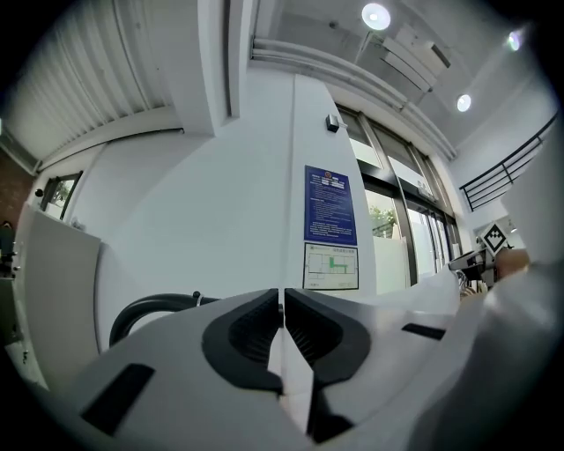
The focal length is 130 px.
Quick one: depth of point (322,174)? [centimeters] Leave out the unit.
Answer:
74.1
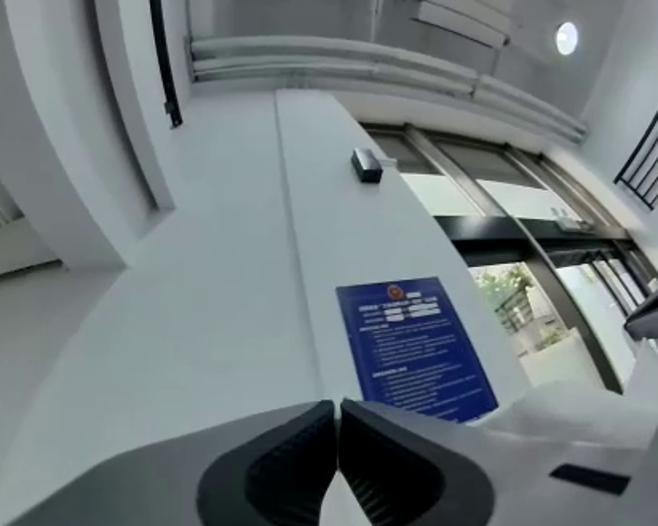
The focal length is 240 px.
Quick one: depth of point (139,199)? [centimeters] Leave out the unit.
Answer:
70.6
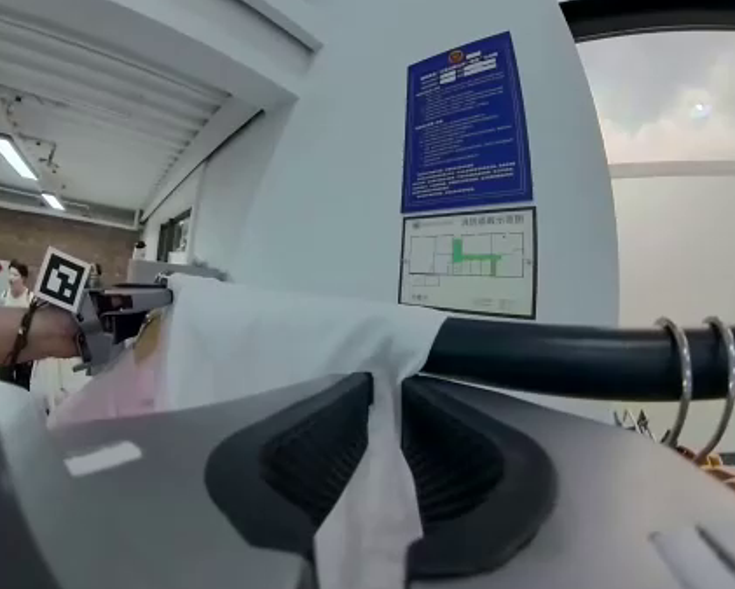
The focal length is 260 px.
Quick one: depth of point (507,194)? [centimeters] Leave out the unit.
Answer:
44.1
